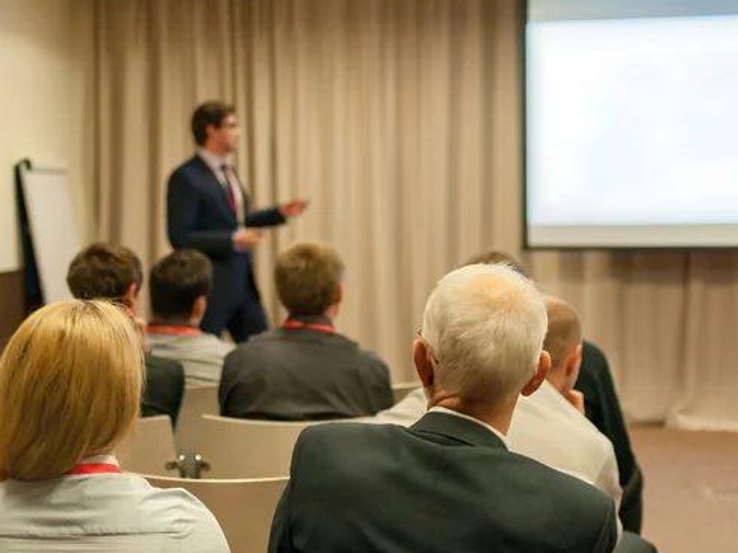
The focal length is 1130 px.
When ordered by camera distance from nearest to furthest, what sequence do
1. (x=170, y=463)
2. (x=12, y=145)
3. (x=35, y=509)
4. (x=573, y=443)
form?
(x=35, y=509) → (x=573, y=443) → (x=170, y=463) → (x=12, y=145)

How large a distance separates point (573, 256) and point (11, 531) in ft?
16.8

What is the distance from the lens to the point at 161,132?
22.0 feet

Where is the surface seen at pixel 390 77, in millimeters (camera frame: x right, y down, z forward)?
(125, -1134, 6457)

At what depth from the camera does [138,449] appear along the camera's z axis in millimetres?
2711

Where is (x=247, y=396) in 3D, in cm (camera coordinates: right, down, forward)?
(-33, 33, 308)

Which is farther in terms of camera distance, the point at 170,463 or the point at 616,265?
the point at 616,265

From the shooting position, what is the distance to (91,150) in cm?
680

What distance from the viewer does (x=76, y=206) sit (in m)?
6.76

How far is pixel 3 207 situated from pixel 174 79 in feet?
4.47

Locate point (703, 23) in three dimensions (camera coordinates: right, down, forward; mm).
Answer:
(1758, -1329, 5966)

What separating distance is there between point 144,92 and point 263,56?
756mm

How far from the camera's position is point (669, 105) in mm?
6055

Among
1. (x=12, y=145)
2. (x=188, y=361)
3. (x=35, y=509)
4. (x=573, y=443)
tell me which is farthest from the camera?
(x=12, y=145)

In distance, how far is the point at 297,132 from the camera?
6581 millimetres

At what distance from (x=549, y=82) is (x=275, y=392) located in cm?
361

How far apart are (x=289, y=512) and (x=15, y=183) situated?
4876 mm

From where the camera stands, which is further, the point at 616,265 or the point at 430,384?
the point at 616,265

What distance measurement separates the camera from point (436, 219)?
21.4ft

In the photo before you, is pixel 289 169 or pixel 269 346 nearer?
pixel 269 346

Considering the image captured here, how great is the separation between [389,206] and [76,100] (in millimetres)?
1996

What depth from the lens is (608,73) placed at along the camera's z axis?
6099 millimetres

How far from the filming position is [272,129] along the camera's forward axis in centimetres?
664
